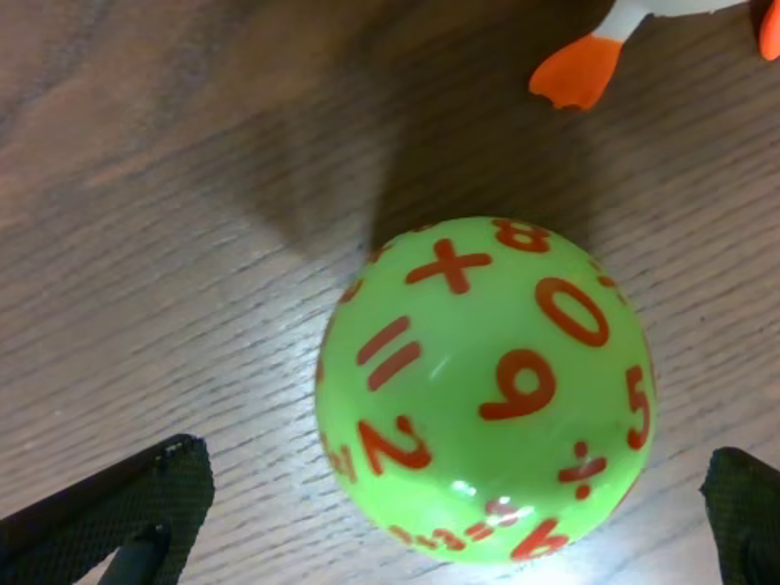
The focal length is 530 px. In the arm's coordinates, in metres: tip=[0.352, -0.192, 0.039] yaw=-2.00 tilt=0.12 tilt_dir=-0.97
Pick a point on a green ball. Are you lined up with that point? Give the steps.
Green ball: pixel (485, 390)
Where the gripper would land: (452, 483)
Error right in the image ≈ 0.004 m
Error up in the image ≈ 0.026 m
Image right, in the arm's axes = (cos(yaw), sin(yaw)) = (cos(-2.00), sin(-2.00)) = (-0.416, -0.909)
Image up, in the arm's axes = (-sin(yaw), cos(yaw)) = (0.909, -0.416)
Move = error right × image right + error up × image up = 0.004 × (-0.416, -0.909) + 0.026 × (0.909, -0.416) = (0.022, -0.014) m
Goal = tip + move = (0.352, -0.192) + (0.022, -0.014) = (0.374, -0.206) m
Distance to move = √(0.022² + (-0.014)²) = 0.026 m
Lined up (within 0.02 m)? 0.026 ≥ 0.02, so no
